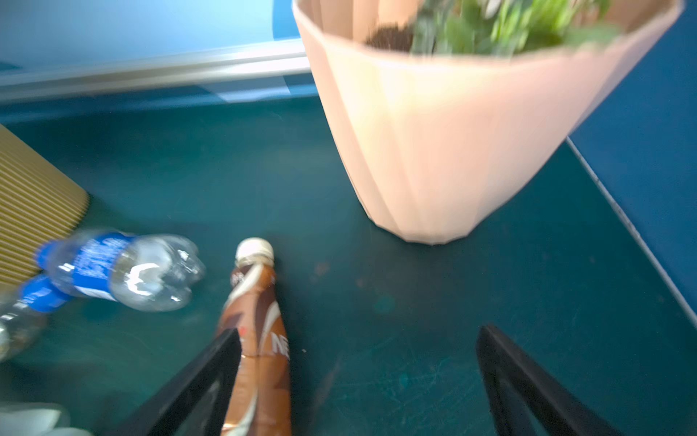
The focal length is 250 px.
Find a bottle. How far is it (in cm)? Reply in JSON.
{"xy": [141, 271], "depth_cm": 20.3}
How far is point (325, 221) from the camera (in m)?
0.28
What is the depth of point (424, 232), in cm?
21.3
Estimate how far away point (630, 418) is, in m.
0.16
